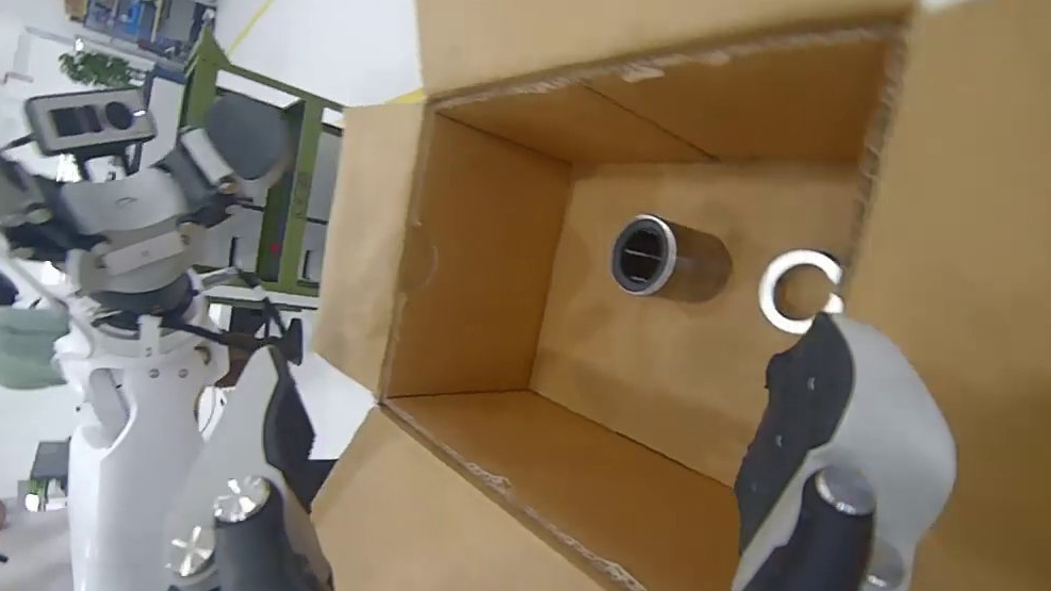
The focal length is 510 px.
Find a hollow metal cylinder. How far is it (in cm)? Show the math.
Location: (655, 258)
Endpoints: (659, 296), (683, 226)
Apparent size = √((683 − 659)² + (296 − 226)²) = 74 px
True size ≈ 4.7 cm
Depth = focal length × true size ÷ apparent size = 510 × 4.7 ÷ 74 = 32.4 cm
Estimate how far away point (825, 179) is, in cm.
30.5
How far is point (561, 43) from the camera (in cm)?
24.6
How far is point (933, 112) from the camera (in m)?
0.138
